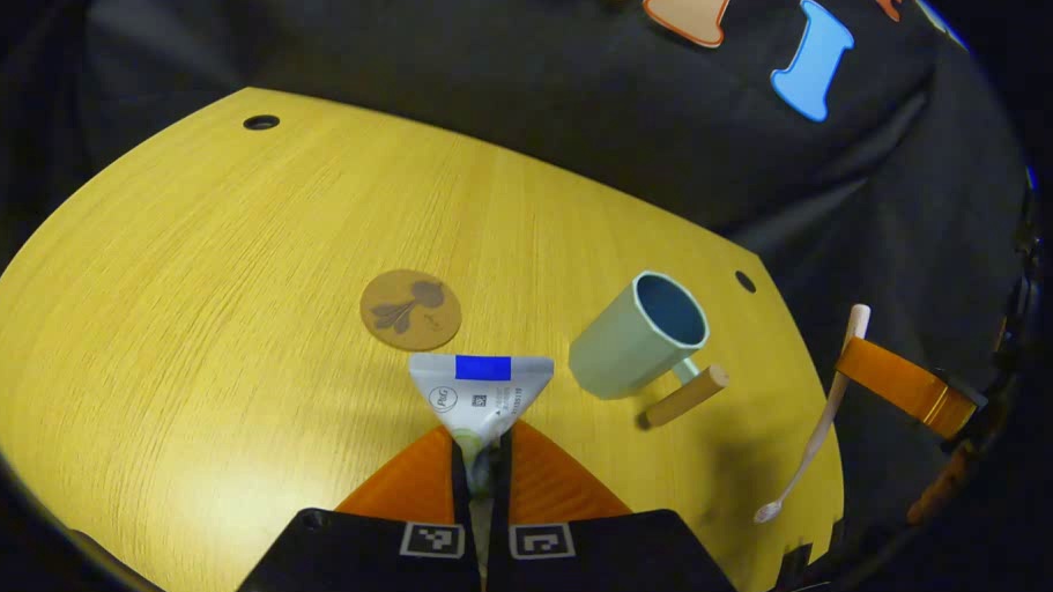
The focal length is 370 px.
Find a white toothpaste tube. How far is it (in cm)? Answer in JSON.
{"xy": [480, 389], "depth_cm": 12.8}
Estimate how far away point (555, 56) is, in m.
0.438
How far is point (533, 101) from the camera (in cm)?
50.0
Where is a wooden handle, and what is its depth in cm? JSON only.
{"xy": [687, 396], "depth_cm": 22.4}
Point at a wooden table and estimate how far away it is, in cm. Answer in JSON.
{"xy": [213, 290], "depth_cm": 22.9}
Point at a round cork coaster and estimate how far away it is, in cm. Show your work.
Location: (412, 309)
Edges: (361, 298), (461, 323)
Span in pixels = √((461 − 361)² + (323 − 298)²) = 103 px
Actual span ≈ 8.2 cm
Depth = focal length × actual span ÷ span in pixels = 370 × 8.2 ÷ 103 = 29.5 cm
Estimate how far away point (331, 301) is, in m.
0.268
